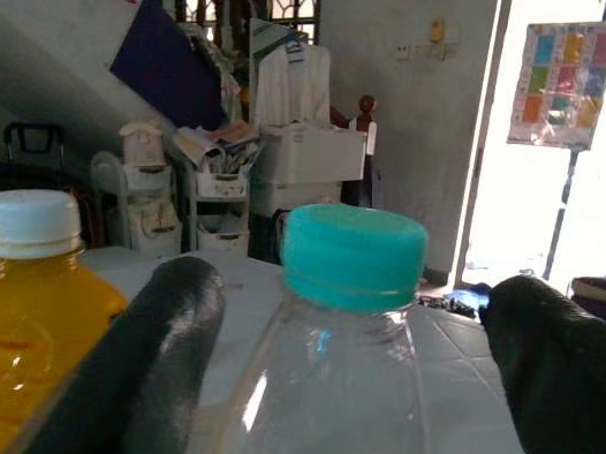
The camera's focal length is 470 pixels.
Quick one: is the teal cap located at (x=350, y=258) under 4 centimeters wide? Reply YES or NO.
YES
